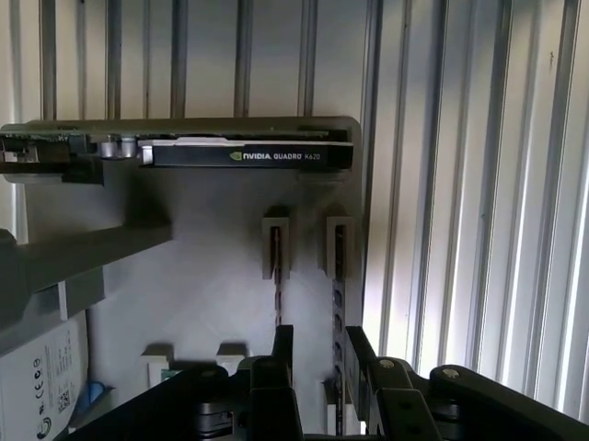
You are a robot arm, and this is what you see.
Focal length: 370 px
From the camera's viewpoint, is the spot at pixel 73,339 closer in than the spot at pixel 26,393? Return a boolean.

False

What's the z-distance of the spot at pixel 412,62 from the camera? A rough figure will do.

Approx. 9 inches

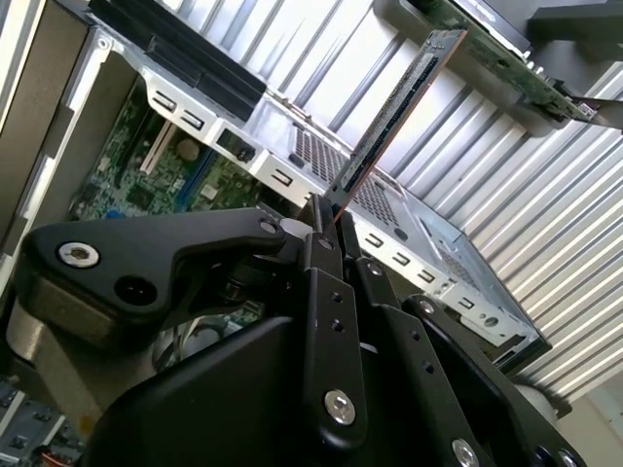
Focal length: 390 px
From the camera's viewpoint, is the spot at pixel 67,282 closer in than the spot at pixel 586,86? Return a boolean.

True

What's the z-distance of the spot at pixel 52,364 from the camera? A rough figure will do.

Approx. 3 inches

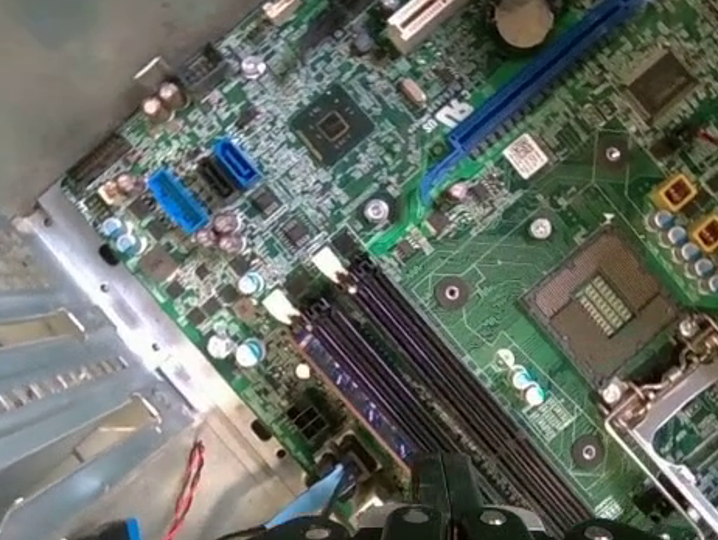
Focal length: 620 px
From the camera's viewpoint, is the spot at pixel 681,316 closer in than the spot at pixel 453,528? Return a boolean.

False

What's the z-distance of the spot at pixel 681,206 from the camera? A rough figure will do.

Approx. 8 inches

